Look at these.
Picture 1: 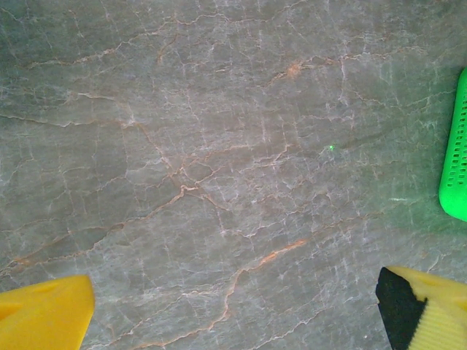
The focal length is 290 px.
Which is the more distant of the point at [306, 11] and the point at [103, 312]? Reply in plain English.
The point at [306, 11] is further.
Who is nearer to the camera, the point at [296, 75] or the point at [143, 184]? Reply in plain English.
The point at [143, 184], I think.
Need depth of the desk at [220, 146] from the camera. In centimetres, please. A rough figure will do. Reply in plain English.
Its depth is about 25 centimetres.
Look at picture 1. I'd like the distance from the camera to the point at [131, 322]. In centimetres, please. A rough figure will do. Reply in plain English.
Depth: 23 centimetres.
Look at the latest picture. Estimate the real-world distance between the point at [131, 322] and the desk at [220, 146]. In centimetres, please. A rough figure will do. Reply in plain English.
Looks like 16 centimetres.
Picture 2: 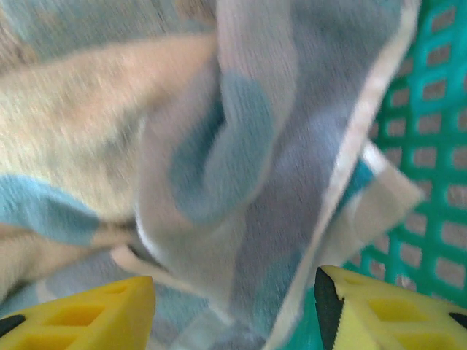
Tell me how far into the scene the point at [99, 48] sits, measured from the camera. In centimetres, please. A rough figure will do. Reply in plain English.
It's about 7 centimetres away.
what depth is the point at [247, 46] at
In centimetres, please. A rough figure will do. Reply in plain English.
Roughly 7 centimetres from the viewpoint.
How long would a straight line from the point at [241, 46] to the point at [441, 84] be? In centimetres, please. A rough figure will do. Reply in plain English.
Just about 6 centimetres.
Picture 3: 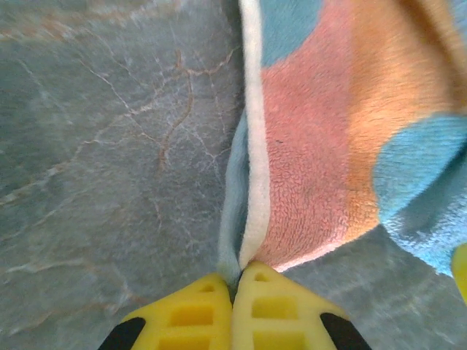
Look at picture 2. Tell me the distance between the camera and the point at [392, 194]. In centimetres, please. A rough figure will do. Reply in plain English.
About 9 centimetres from the camera.
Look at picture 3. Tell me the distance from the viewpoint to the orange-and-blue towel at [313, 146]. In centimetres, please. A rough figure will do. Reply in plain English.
Roughly 10 centimetres from the viewpoint.
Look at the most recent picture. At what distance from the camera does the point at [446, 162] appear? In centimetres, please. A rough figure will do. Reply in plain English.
The camera is 11 centimetres from the point at [446, 162].
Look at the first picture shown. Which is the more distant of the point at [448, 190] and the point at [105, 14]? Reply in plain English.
That's the point at [448, 190].
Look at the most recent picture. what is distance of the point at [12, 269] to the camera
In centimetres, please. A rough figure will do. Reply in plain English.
I'd say 10 centimetres.
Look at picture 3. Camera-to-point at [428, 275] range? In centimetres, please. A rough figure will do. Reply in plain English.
The point at [428, 275] sits about 13 centimetres away.
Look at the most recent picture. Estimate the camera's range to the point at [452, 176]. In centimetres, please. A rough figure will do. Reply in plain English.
10 centimetres.
